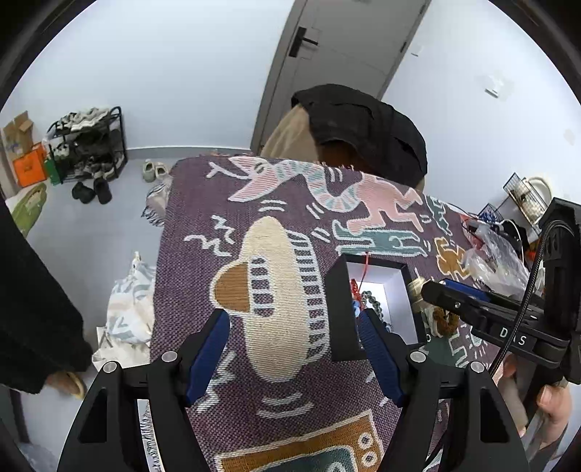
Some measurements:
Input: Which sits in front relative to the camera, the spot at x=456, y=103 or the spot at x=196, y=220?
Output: spot at x=196, y=220
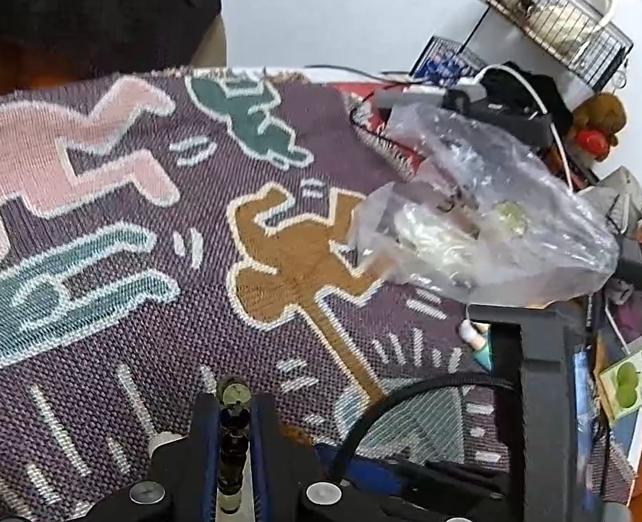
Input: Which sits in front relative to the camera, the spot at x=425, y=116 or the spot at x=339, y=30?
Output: spot at x=425, y=116
